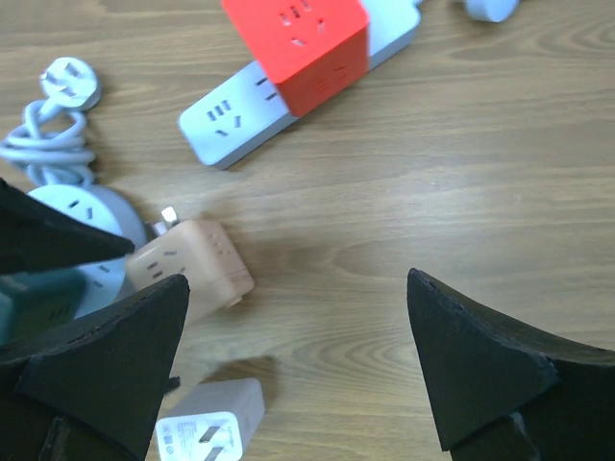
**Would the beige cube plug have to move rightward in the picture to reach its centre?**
yes

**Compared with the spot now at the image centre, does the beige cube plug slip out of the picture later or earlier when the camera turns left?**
later

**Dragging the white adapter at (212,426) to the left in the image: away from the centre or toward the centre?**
away from the centre

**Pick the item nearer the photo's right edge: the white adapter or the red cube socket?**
the red cube socket

